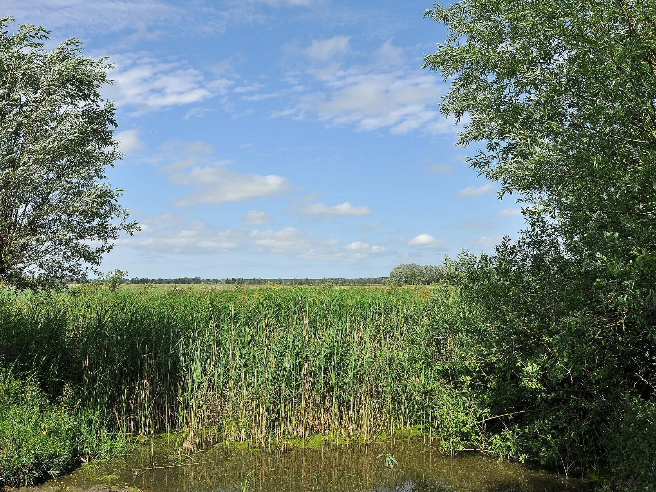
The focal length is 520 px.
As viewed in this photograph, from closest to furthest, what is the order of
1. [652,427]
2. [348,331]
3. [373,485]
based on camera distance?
1. [652,427]
2. [373,485]
3. [348,331]

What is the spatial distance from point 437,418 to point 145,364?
16.1 ft

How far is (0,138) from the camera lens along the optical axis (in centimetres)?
760

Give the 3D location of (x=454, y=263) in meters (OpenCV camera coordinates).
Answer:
(1.81, 0.26, 7.63)

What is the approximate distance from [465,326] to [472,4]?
4482 millimetres

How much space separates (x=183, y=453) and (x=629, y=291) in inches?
246

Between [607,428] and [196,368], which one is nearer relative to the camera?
[607,428]

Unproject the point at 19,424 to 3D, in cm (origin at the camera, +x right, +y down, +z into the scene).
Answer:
(-412, 239, 680)

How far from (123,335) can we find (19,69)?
4770 millimetres

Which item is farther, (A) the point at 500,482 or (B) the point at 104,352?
(B) the point at 104,352

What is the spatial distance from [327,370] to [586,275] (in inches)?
173

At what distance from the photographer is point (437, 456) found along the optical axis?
7927mm

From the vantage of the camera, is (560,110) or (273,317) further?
(273,317)

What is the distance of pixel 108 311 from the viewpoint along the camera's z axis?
10799 millimetres

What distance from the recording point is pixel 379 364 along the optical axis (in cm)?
900

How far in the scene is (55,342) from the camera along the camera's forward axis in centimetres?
912

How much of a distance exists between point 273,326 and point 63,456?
4241mm

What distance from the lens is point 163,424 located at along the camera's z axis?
9150 mm

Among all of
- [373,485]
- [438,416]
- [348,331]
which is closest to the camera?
[373,485]

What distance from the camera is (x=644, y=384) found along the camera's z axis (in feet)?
22.0

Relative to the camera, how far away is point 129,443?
26.4ft

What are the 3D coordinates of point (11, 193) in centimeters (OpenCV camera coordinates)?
(-478, -79, 766)

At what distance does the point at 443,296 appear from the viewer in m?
9.08
